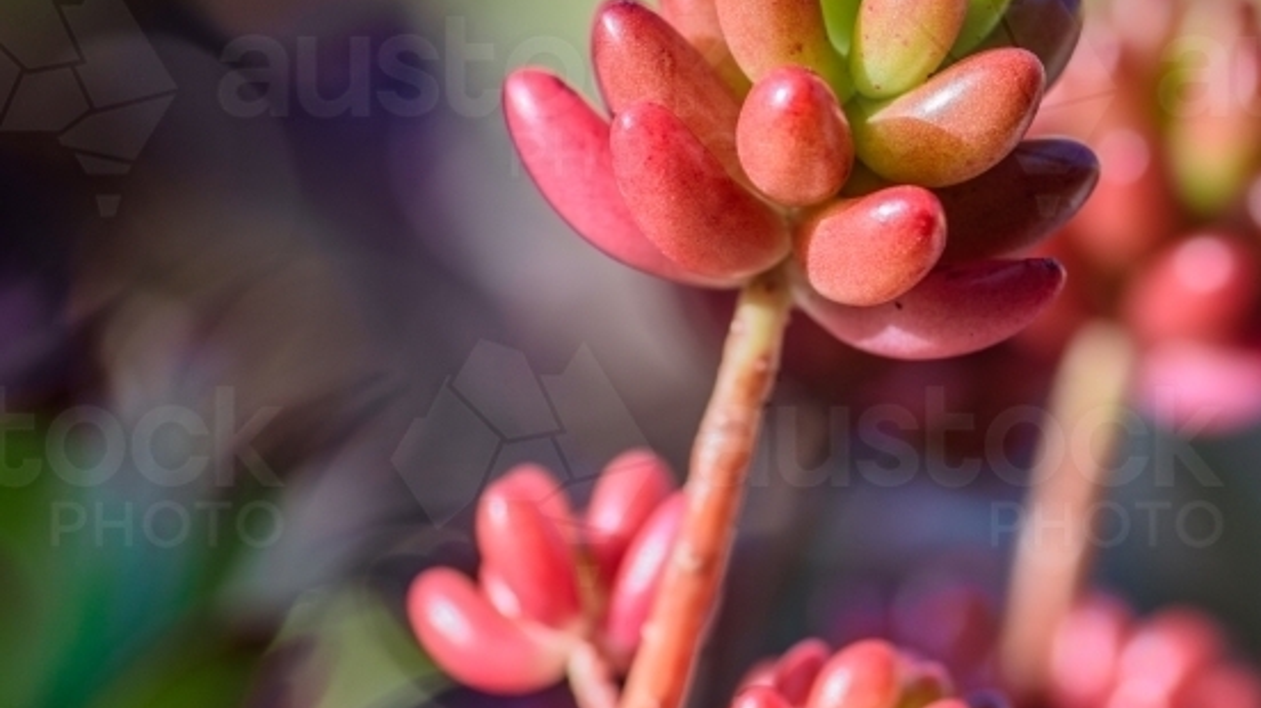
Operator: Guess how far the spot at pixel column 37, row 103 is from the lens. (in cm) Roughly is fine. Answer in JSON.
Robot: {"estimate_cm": 31}
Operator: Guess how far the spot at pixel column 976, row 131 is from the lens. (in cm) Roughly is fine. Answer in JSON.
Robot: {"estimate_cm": 18}
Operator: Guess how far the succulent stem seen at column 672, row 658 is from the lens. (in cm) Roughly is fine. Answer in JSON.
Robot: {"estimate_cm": 19}
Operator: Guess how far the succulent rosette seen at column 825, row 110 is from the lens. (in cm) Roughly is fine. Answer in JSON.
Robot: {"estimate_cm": 18}
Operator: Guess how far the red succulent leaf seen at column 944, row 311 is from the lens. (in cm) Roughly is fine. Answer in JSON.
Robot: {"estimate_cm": 19}
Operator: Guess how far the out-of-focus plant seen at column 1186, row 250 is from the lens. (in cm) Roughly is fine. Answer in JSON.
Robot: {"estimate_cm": 24}
